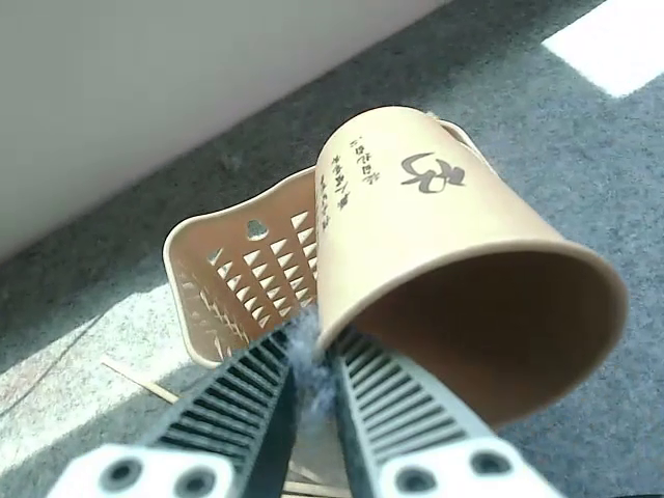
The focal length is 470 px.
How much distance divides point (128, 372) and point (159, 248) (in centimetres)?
10.7

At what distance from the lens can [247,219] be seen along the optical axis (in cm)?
23.1

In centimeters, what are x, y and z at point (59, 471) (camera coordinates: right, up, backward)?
(-18.7, -15.4, -32.3)

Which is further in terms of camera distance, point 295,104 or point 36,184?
point 295,104

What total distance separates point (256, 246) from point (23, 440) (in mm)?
245

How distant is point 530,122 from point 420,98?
0.335ft

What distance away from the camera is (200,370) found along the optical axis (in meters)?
0.345

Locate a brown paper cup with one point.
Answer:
(457, 270)

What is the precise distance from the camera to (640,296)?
328 mm

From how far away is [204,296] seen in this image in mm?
234

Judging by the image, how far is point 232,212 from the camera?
22.3cm

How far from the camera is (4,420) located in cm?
34.6

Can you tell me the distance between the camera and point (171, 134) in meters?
0.435

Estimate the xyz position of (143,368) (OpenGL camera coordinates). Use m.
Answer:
(-0.140, -0.090, -0.352)

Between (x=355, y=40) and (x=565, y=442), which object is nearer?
(x=565, y=442)

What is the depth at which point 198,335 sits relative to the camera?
198mm

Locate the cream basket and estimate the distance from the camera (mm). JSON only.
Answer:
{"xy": [233, 281], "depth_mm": 268}

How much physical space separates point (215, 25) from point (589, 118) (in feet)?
1.078
